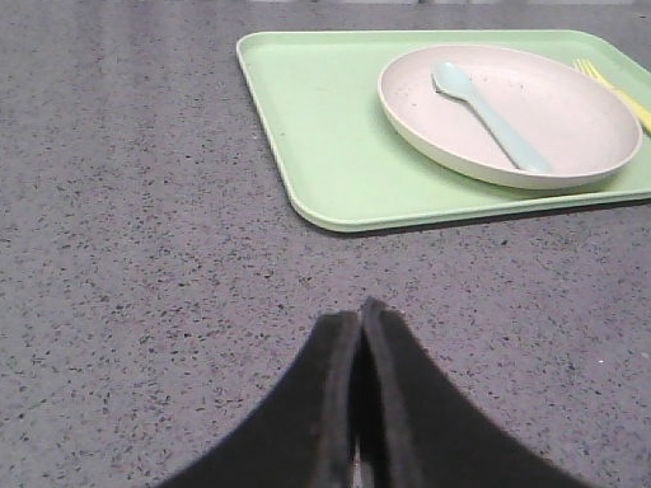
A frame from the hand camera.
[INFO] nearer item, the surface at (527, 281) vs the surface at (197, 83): The surface at (527, 281).
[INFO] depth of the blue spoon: 47.8 centimetres.
